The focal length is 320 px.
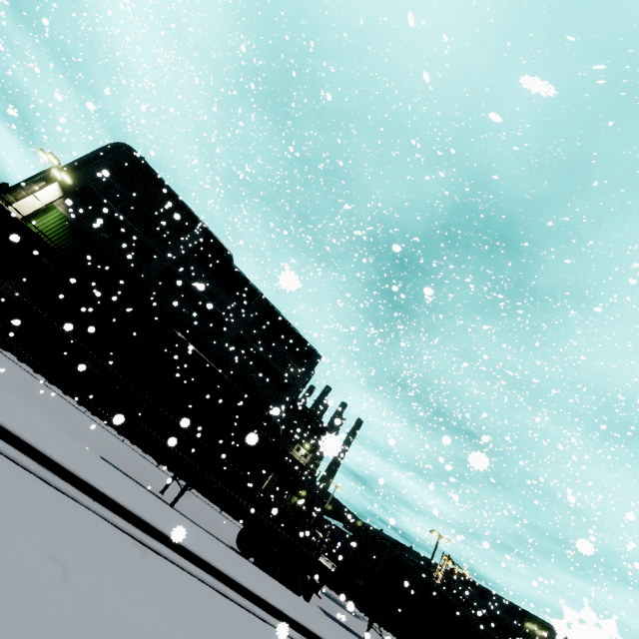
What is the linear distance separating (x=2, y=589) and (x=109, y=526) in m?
3.43

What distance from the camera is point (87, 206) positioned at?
23.9 meters

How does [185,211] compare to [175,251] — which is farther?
[185,211]

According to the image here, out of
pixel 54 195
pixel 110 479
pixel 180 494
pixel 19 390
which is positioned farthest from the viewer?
pixel 54 195

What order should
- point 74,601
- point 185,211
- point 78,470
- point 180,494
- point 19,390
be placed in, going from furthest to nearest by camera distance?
point 185,211 > point 19,390 > point 180,494 > point 78,470 > point 74,601

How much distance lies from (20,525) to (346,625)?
61.7 ft

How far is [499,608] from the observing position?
71312 millimetres

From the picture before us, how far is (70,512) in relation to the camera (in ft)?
17.8

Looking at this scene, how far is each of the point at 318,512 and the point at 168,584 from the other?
37.9m

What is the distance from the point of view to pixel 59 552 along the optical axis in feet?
13.8

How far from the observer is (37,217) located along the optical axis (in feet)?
72.9

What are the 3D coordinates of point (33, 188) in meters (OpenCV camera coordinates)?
(-20.54, -9.43, 22.94)

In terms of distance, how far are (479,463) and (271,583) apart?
35.0 ft

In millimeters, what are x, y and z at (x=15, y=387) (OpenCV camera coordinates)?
(-11077, 2492, 11641)

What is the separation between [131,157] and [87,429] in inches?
893

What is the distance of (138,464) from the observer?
541 inches

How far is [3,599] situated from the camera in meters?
2.94

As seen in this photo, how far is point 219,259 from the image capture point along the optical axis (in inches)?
1132

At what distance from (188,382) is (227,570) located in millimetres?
14981

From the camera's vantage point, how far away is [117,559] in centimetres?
513

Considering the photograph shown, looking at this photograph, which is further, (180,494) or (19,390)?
(19,390)

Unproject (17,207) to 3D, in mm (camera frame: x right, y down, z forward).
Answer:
(-20383, -7581, 21562)

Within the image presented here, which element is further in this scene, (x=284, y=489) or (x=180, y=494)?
(x=284, y=489)
